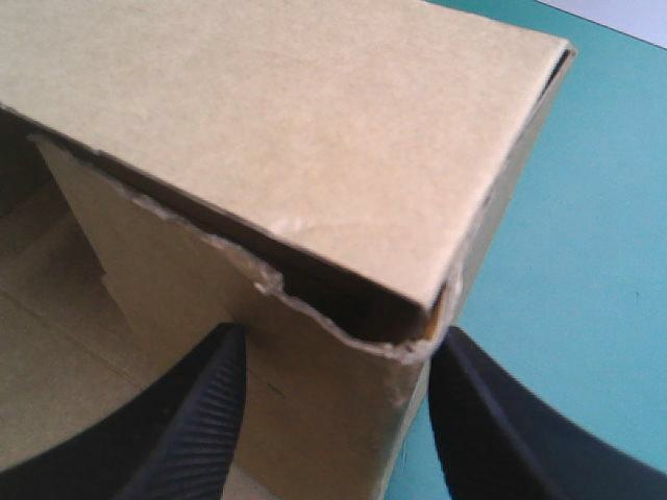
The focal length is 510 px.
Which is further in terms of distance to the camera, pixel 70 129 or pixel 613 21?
pixel 613 21

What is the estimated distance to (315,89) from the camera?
11.7 cm

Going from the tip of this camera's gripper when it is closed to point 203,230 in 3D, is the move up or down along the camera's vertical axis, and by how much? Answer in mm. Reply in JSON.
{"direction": "up", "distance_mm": 31}

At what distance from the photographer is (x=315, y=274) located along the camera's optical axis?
0.096m

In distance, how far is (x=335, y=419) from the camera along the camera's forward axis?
0.129 metres

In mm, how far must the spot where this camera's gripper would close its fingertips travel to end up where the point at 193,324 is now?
51

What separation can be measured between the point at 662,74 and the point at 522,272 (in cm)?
19.8

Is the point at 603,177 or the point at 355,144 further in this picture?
the point at 603,177

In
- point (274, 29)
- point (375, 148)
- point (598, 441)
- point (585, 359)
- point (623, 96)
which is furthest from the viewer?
point (623, 96)

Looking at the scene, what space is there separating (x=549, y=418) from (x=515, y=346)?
0.656ft

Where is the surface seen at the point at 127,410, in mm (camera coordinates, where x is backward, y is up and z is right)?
(-81, -29, -32)

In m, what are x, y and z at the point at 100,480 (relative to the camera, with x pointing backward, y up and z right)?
(-0.061, -0.030, -0.027)

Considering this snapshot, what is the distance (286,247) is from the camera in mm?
94

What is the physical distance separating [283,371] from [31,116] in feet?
0.265

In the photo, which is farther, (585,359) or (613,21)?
(613,21)

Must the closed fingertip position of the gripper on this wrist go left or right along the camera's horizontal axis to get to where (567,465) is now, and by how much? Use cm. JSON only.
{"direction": "right", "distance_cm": 3.0}

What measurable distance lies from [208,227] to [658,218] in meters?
0.294

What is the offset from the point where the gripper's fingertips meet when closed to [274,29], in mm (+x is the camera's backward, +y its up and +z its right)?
(-8, 82, -16)

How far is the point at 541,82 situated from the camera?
11.7cm

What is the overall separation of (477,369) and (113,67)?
10.5 centimetres

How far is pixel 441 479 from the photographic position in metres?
0.237

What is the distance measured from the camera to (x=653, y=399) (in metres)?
0.253

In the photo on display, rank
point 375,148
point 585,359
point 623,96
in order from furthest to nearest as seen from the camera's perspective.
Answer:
point 623,96 > point 585,359 > point 375,148

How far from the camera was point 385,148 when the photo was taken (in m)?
0.106

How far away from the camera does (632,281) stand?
0.935ft

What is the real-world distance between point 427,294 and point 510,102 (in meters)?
0.052

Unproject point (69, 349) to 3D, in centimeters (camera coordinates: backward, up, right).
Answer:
(-28.1, -6.7, -14.2)
